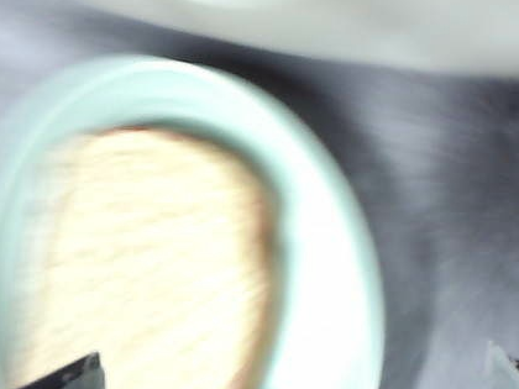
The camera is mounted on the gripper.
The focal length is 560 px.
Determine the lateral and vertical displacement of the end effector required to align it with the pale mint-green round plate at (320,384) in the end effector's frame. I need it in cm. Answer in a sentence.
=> Go 0.8 centimeters right and 4.9 centimeters down.
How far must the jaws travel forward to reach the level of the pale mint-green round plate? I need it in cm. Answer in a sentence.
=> That'd be 6.7 centimeters.
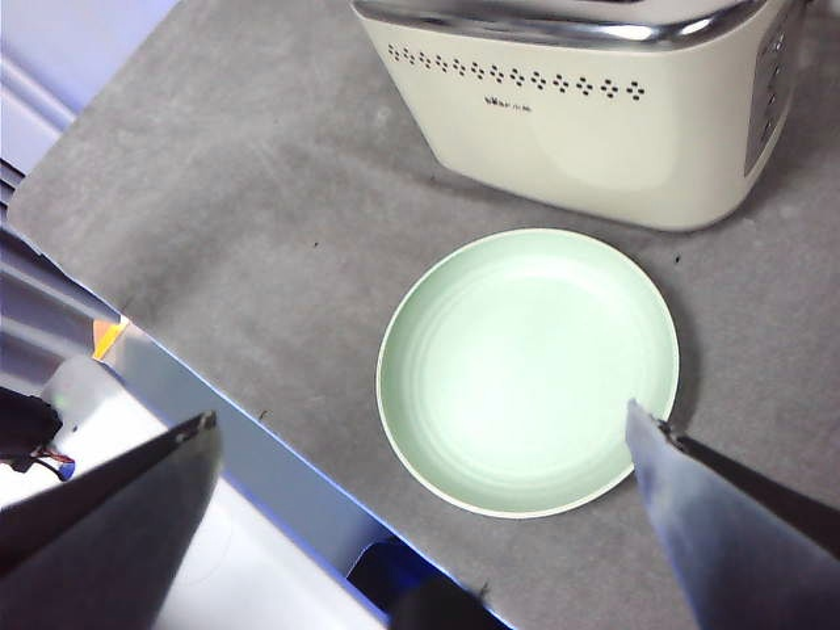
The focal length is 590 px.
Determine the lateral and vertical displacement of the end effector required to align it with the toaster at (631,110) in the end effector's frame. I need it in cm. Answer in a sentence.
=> Go 10.5 centimeters right and 5.9 centimeters up.
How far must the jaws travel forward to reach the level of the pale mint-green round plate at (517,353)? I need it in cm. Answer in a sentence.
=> That'd be 25.8 centimeters.
